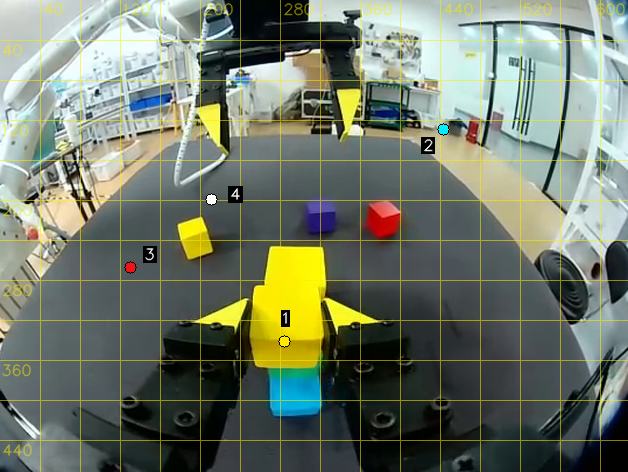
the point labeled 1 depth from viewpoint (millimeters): 88
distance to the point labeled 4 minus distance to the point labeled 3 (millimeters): 119
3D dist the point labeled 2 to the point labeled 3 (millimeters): 5008
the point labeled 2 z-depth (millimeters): 3918
